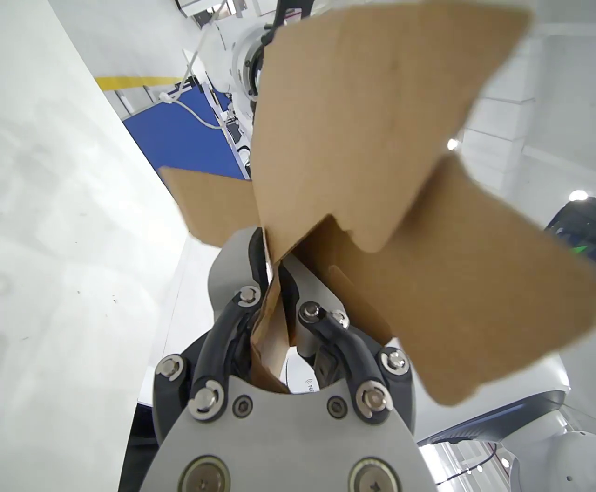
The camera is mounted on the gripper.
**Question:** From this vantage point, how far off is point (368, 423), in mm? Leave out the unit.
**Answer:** 55

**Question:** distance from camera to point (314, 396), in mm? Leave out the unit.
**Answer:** 61

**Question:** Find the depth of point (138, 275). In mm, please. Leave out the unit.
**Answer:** 387

